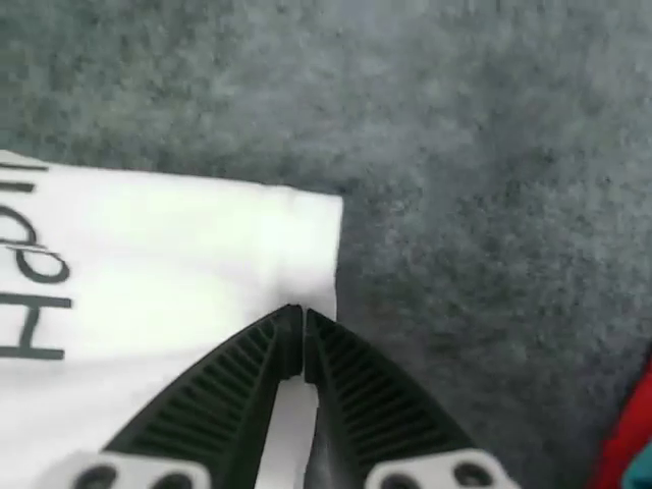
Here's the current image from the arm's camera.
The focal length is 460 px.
The distance between the lens and the white shirt @ <184, 256> is 12.8cm.
From the viewpoint of this photo, the point at <474, 290> is 14.8cm away.
The 3D distance between the point at <400, 97> and the point at <387, 61> comes to 1.2cm.
The scene depth at the point at <576, 92> is 15.7cm.
Measured point to point, the white shirt @ <184, 256> and the point at <474, 290> are 8.9cm apart.
